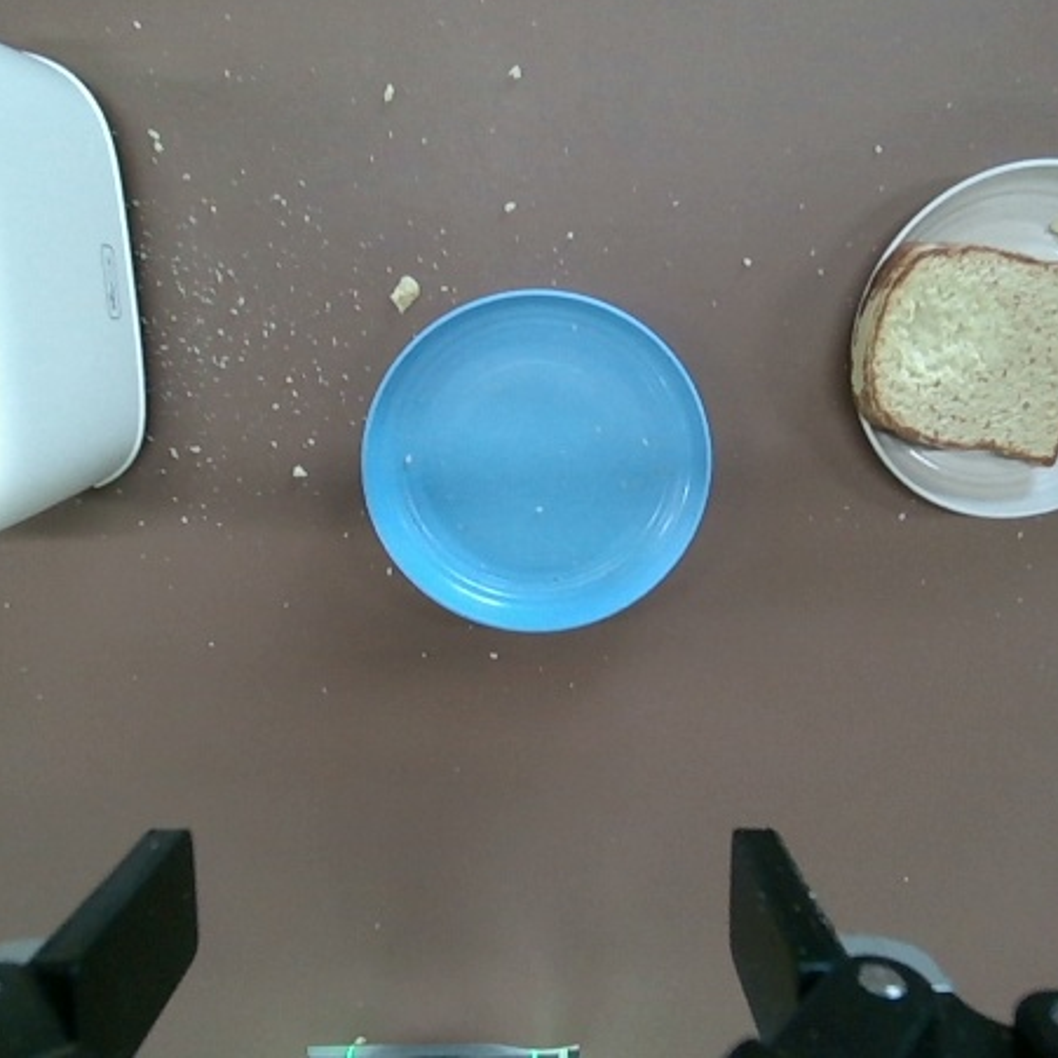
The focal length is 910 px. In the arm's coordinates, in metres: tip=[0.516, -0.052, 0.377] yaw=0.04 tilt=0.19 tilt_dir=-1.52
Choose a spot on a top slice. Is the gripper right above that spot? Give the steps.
Top slice: at (972, 343)
Where the gripper would land: (502, 430)
Error right in the image ~ 0.256 m
Error up in the image ~ 0.048 m
Image right, in the arm's axes = (cos(yaw), sin(yaw)) = (cos(0.04), sin(0.04)) = (0.999, 0.040)
Image up, in the arm's axes = (-sin(yaw), cos(yaw)) = (-0.040, 0.999)
Move = error right * image right + error up * image up = 0.256 * (0.999, 0.040) + 0.048 * (-0.040, 0.999) = (0.254, 0.058) m
Target = tip + move = (0.516, -0.052) + (0.254, 0.058) = (0.770, 0.006) m
Distance to move = sqrt(0.254**2 + 0.058**2) = 0.261 m
Lined up (within 0.02 m)? 0.261 >= 0.02, so no
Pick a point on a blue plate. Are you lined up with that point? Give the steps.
Blue plate: at (533, 460)
Where the gripper would land: (502, 430)
Error right in the image ~ 0.017 m
Error up in the image ~ -0.018 m
Image right, in the arm's axes = (cos(yaw), sin(yaw)) = (cos(0.04), sin(0.04)) = (0.999, 0.040)
Image up, in the arm's axes = (-sin(yaw), cos(yaw)) = (-0.040, 0.999)
Move = error right * image right + error up * image up = 0.017 * (0.999, 0.040) + (-0.018) * (-0.040, 0.999) = (0.018, -0.017) m
Target = tip + move = (0.516, -0.052) + (0.018, -0.017) = (0.534, -0.069) m
Distance to move = sqrt(0.018**2 + (-0.017)**2) = 0.025 m
Lined up (within 0.02 m)? 0.025 >= 0.02, so no
